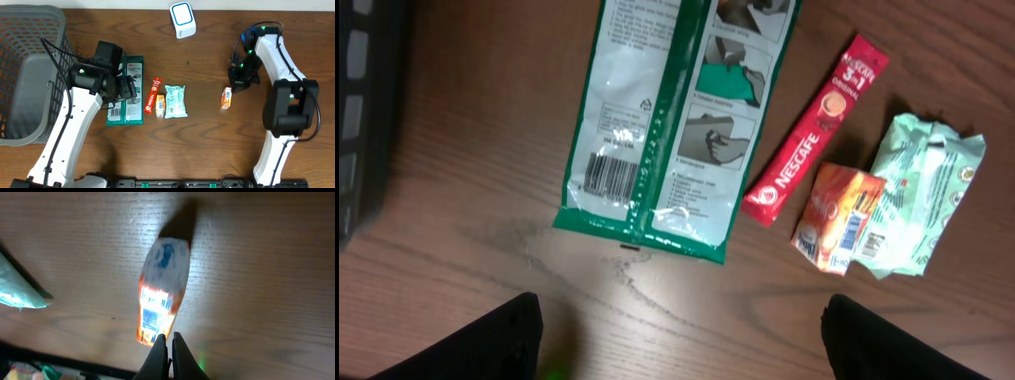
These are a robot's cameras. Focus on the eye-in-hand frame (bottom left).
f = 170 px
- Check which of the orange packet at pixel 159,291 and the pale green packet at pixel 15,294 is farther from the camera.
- the pale green packet
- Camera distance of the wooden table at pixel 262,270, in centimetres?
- 12.9 cm
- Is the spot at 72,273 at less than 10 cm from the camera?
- no
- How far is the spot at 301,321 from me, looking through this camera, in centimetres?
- 16.0 cm
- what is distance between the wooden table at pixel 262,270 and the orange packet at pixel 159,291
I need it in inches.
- 3.5 in
